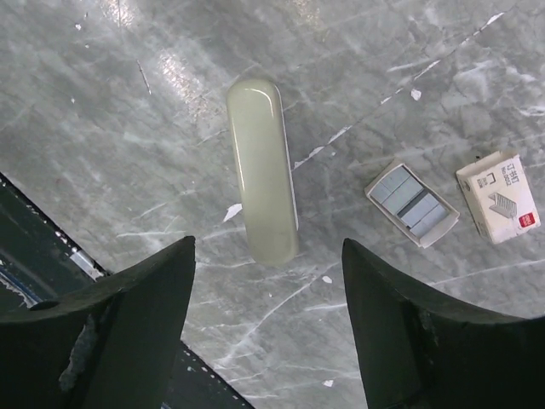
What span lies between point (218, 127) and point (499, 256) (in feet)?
0.72

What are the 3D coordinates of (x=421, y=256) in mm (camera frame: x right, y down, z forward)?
(105, 40, 244)

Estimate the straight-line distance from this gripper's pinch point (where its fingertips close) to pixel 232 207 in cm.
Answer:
9.3

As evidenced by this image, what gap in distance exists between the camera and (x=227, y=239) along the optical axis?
0.809 ft

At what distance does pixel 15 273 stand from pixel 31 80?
15.1cm

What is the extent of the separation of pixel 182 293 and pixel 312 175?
0.13m

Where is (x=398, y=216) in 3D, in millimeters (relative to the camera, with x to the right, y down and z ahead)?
(81, 9, 225)

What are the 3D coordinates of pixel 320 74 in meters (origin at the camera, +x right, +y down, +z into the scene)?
(0.026, -0.078, 0.204)

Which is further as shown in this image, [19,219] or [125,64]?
[19,219]

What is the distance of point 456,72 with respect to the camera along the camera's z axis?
20.0cm

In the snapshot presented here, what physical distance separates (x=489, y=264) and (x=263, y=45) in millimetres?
220

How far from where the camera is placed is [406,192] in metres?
0.22

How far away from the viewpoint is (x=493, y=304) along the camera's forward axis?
10.10 inches

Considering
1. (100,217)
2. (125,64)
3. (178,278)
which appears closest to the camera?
(178,278)

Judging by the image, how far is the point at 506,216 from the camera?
214mm

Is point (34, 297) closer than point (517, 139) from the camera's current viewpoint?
No

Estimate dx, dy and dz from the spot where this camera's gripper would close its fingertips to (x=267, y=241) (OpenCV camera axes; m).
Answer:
(-0.001, 0.003, 0.038)

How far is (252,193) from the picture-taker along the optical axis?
0.597ft

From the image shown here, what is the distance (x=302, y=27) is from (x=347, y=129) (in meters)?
0.07

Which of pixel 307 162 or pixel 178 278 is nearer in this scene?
pixel 178 278

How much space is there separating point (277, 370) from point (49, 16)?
0.30 metres

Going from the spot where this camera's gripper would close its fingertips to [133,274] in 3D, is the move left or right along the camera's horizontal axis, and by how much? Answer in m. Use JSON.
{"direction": "left", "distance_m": 0.038}

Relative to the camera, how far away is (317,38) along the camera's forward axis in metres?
0.20

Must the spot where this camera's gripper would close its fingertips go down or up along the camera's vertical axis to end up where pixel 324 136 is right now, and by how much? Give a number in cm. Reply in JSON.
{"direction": "up", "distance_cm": 6.1}

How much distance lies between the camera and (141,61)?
20.6cm

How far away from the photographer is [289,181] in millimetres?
183

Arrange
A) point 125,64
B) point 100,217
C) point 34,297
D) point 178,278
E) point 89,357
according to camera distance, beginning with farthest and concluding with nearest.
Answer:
point 34,297
point 100,217
point 125,64
point 178,278
point 89,357
